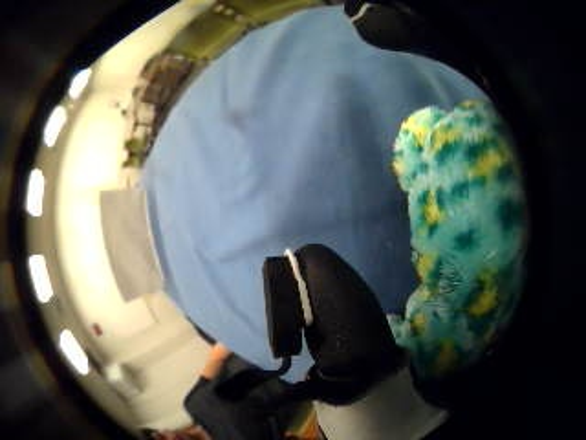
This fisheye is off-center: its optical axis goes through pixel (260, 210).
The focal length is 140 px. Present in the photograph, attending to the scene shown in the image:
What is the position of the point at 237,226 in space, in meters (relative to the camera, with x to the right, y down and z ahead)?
(-0.023, 0.016, 0.143)

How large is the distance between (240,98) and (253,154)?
68 mm

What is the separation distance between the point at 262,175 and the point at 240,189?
0.028 m

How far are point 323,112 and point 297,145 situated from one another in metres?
0.034

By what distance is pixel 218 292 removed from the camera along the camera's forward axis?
0.173 metres

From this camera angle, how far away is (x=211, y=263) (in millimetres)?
176

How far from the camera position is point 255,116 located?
11.8 centimetres

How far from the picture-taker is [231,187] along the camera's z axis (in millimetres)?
143

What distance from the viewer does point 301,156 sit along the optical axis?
0.103 metres

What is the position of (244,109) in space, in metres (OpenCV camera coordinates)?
(-0.016, -0.102, 0.123)

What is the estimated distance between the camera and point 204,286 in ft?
0.638

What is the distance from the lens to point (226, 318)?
0.173 meters

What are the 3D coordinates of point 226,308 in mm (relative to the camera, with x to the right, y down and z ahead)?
(-47, 137, 169)

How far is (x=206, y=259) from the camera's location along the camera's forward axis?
182 mm

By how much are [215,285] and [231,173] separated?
149mm

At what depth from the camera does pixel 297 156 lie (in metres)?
0.104
